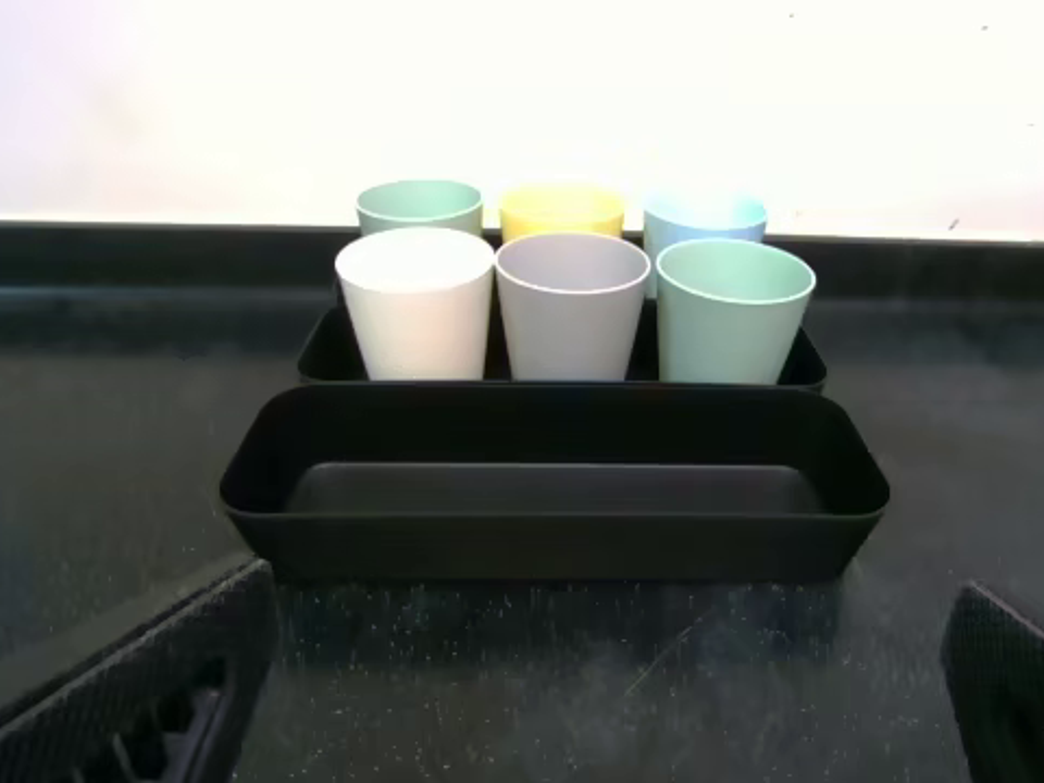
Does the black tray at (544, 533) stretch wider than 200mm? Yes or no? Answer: No.
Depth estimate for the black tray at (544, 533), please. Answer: Estimated at 280mm.
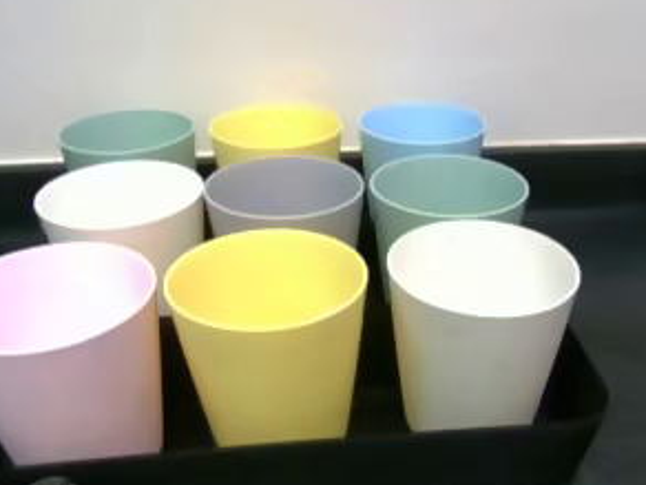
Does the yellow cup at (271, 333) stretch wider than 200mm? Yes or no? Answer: No.
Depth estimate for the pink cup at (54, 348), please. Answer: Estimated at 244mm.
